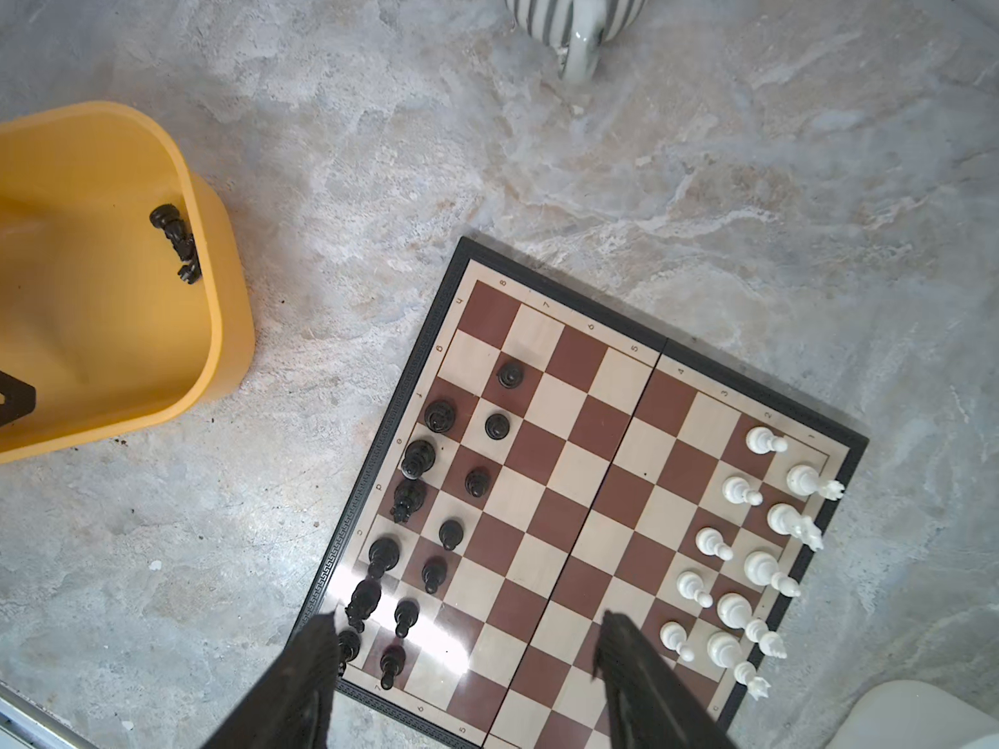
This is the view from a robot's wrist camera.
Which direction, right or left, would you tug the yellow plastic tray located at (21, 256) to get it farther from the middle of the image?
Left.
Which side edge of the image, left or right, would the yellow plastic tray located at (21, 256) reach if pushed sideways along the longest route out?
Right.
